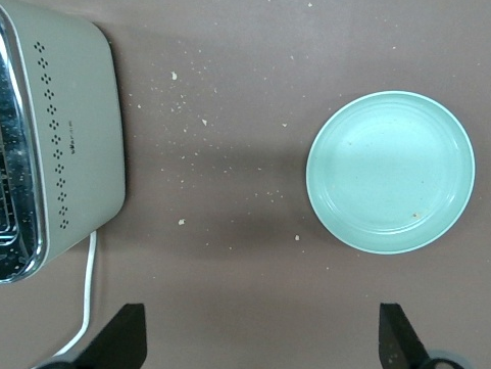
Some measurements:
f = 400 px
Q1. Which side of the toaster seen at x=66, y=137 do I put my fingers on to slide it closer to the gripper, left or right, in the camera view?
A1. left

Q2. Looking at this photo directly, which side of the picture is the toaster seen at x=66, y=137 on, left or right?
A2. left

